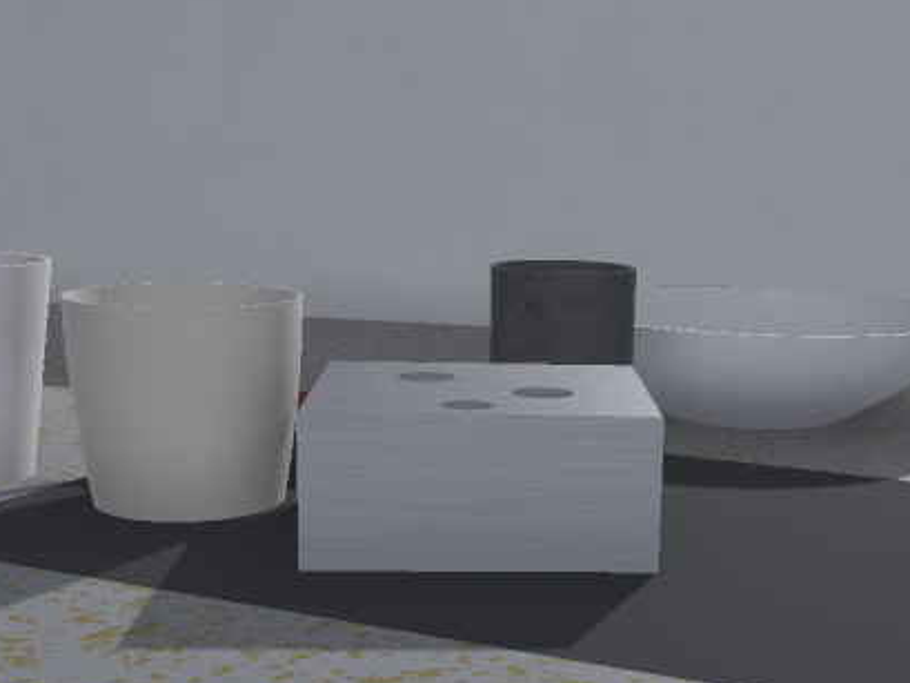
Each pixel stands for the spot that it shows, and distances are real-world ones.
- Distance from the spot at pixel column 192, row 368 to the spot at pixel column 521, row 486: 15 centimeters
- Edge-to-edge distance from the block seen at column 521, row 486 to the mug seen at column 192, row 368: 1 centimeter
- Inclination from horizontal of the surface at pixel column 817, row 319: 53 deg
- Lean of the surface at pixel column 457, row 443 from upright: 0 deg
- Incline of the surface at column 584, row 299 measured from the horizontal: 90 deg
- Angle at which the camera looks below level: 8 deg
